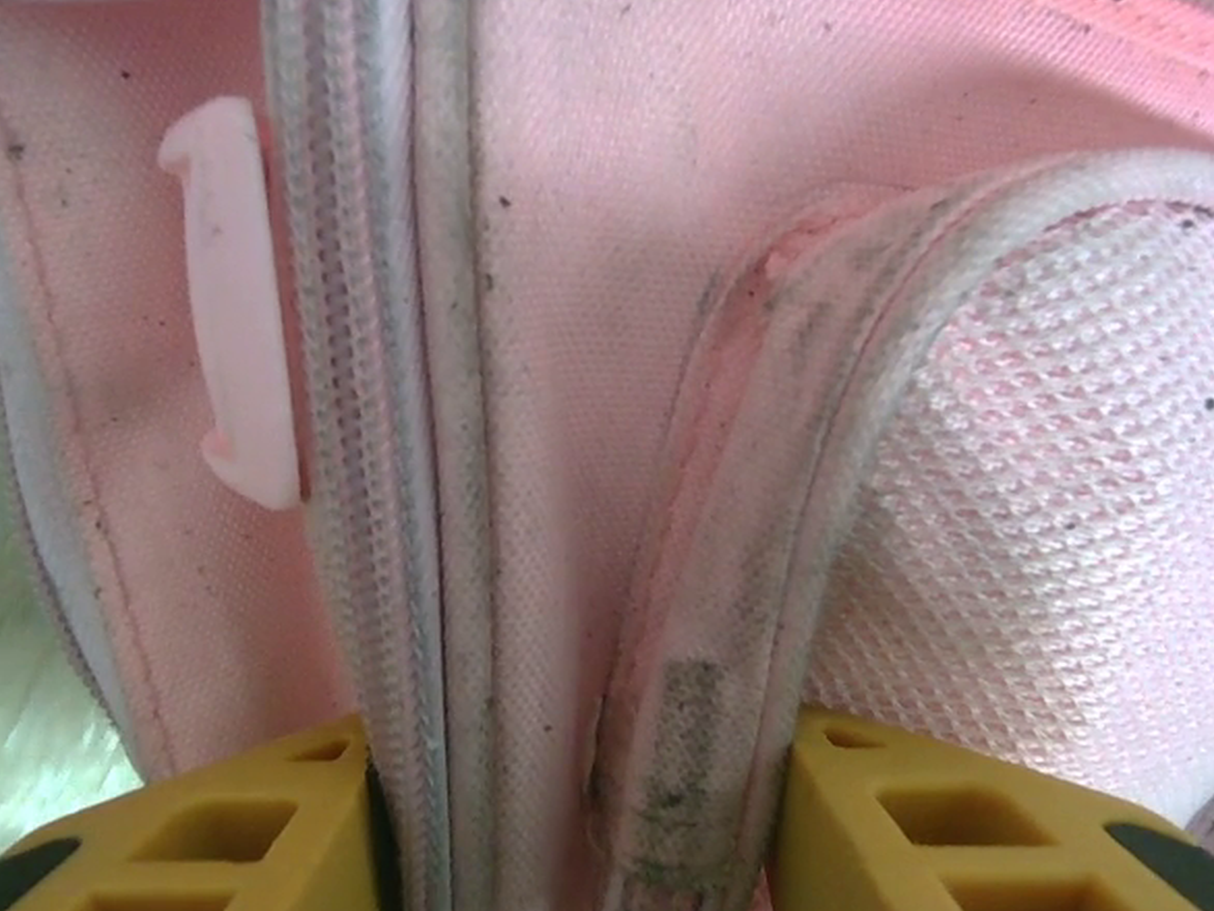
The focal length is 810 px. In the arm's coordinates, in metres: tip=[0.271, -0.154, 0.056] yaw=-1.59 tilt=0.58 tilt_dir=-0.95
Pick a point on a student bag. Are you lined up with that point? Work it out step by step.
Student bag: pixel (581, 263)
Going straight down, the gripper lands at: (578, 738)
Offset right in the image ~ -0.001 m
Offset up in the image ~ 0.054 m
Image right, in the arm's axes = (cos(yaw), sin(yaw)) = (cos(-1.59), sin(-1.59)) = (-0.019, -1.000)
Image up, in the arm's axes = (-sin(yaw), cos(yaw)) = (1.000, -0.019)
Move = offset right * image right + offset up * image up = -0.001 * (-0.019, -1.000) + 0.054 * (1.000, -0.019) = (0.054, 0.000) m
New position = tip + move = (0.271, -0.154) + (0.054, 0.000) = (0.325, -0.154) m
Length of the move = sqrt(0.054**2 + 0.000**2) = 0.054 m
Lined up (within 0.02 m)? 0.054 >= 0.02, so no
